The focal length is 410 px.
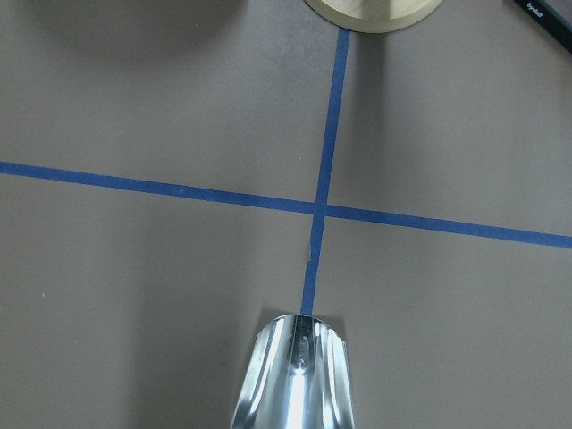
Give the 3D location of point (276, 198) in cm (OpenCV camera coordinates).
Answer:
(-0.9, -1.2, 35.1)

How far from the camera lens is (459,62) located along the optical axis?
0.358m

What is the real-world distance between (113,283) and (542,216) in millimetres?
368

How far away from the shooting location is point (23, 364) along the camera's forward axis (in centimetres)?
34.2

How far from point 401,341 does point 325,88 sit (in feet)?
0.737

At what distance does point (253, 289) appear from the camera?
34.7 cm

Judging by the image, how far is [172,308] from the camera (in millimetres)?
346

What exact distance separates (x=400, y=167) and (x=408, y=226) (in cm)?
5.1

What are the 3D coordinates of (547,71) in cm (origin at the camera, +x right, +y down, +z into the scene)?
(22.7, -12.4, 35.8)

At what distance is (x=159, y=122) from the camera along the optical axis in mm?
353

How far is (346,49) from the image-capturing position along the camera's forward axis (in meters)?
0.357

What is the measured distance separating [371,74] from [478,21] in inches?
4.17

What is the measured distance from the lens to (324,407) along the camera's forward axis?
12.60 inches

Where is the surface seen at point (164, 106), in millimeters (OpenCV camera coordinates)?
(-105, -91, 353)

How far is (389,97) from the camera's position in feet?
1.167

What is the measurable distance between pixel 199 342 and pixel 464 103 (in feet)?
0.996

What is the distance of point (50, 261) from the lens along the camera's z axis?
34.6cm

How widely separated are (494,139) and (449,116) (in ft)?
0.144
